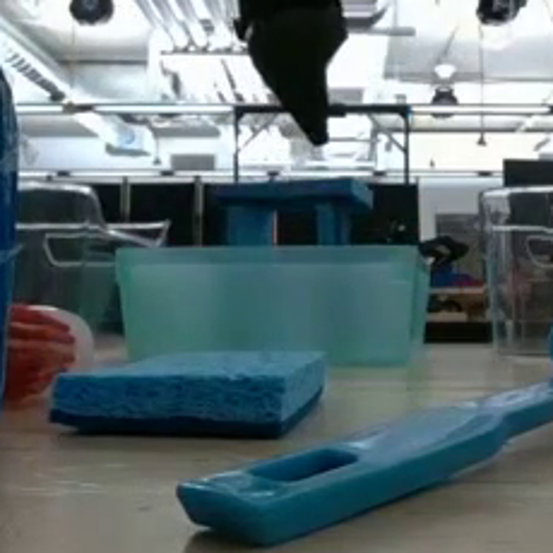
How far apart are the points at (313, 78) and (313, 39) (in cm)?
8.0
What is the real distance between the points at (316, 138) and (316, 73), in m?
0.047
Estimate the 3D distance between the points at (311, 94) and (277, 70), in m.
0.029
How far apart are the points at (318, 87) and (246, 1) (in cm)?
7.0
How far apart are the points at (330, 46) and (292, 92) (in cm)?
8.3
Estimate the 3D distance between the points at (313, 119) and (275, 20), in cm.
10.8
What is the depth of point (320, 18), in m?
0.421
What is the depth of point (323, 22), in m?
0.422
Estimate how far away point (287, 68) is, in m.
0.500
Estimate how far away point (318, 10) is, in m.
0.420
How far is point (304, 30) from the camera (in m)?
0.422
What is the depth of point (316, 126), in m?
0.522
